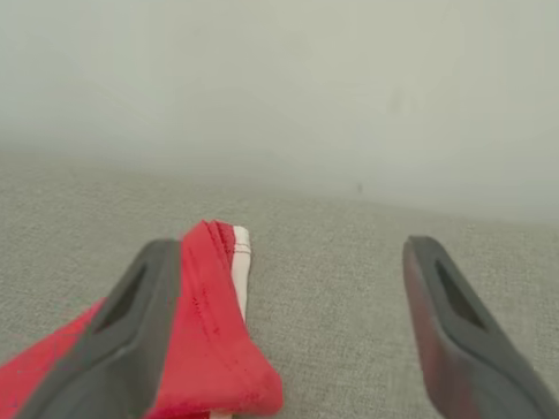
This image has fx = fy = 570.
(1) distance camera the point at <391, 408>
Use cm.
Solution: Its depth is about 21.0 cm.
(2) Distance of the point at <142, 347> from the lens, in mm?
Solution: The point at <142, 347> sits about 85 mm away.
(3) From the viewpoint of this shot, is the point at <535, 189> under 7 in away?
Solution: nope
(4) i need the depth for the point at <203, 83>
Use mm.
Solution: Estimated at 493 mm.
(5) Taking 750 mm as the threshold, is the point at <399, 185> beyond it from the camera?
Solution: nope
